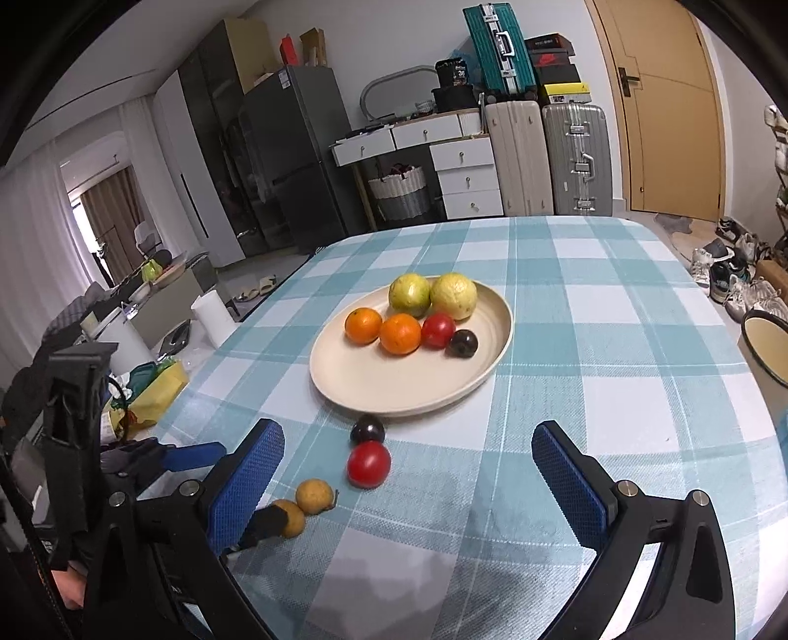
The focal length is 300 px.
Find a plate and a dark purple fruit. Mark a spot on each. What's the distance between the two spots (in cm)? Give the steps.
Plate: at (359, 378), depth ≈ 28.3 cm
Dark purple fruit: at (368, 427), depth ≈ 21.1 cm
Difference across the image ≈ 3.2 cm
Depth difference = 28.3 − 21.1 = 7.2 cm
Total distance = √(difference across the image² + depth difference²) = √(3.2² + 7.2²) = 7.9 cm
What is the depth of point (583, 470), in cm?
7.4
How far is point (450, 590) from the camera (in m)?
0.13
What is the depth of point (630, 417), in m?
0.17
